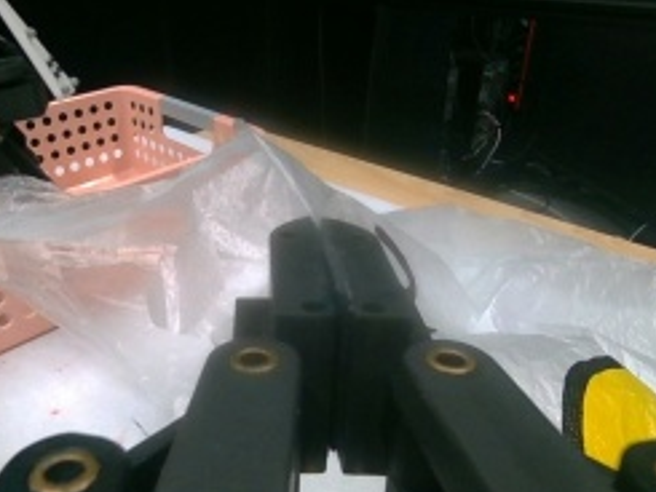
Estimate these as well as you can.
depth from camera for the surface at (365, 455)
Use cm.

8.5cm

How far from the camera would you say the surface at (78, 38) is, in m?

1.212m

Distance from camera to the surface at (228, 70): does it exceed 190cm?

no

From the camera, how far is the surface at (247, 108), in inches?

61.0in

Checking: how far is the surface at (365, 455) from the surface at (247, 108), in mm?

1534mm

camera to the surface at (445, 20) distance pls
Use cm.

159.4cm

